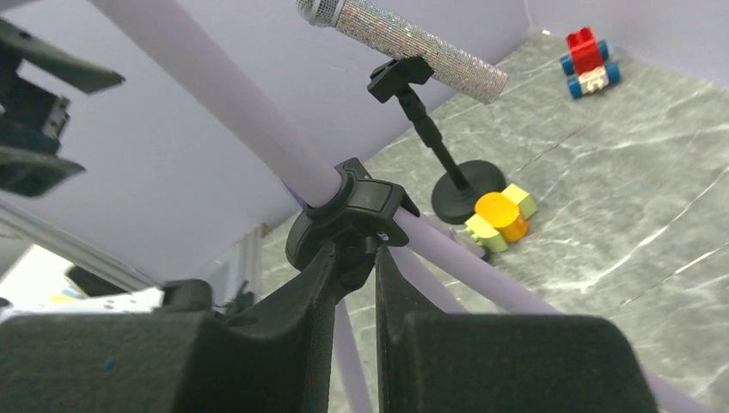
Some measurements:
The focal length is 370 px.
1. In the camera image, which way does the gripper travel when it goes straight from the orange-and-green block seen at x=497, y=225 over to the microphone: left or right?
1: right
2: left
2
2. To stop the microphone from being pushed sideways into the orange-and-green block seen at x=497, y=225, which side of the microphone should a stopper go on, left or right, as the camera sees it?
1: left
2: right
2
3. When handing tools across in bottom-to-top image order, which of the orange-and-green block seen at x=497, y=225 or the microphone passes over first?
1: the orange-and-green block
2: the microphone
1
